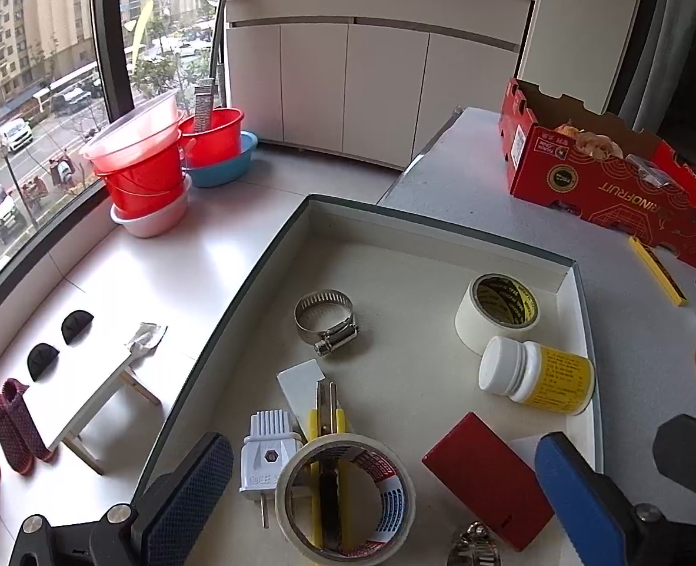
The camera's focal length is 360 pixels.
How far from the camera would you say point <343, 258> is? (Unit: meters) 0.259 meters
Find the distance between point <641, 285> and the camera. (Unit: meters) 0.268 meters
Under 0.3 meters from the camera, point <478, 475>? Yes
